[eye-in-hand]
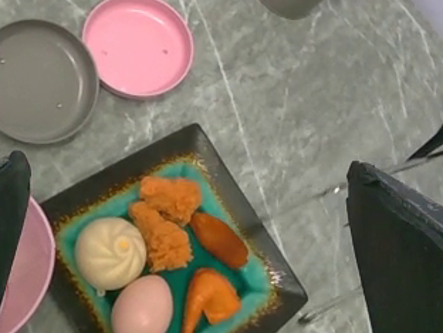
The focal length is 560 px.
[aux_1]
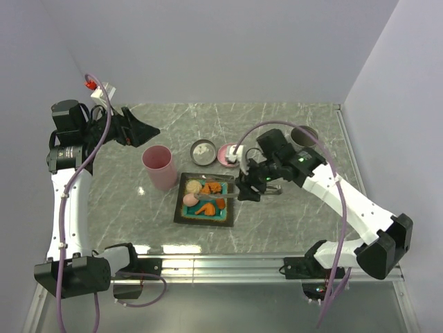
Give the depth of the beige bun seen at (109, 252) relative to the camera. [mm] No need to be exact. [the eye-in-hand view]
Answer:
440 mm
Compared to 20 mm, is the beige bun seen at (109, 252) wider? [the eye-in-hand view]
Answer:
yes
